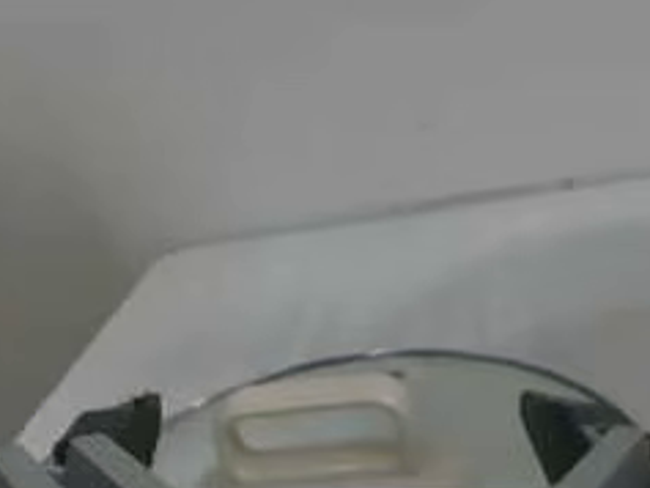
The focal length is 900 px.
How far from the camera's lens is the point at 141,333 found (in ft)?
2.102

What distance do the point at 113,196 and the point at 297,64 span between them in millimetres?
203

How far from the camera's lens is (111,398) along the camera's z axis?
1.843 feet

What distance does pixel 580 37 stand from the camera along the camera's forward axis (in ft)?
2.241

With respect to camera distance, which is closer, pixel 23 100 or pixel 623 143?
pixel 623 143

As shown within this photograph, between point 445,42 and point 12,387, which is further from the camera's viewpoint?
point 12,387

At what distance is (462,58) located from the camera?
70.1 cm

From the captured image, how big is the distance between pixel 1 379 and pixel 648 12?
66.6 cm

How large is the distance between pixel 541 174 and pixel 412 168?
0.103 m

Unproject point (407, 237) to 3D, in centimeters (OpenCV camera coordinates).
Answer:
(6.3, -0.6, 70.1)

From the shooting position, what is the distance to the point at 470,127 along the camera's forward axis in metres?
0.721

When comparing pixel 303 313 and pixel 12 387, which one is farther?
pixel 12 387

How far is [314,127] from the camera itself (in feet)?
2.421

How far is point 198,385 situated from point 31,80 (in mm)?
349

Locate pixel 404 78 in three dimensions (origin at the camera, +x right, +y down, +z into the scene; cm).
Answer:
(6.2, -13.2, 71.3)

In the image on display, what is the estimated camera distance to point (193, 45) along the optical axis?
725mm

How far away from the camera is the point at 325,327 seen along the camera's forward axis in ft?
1.930

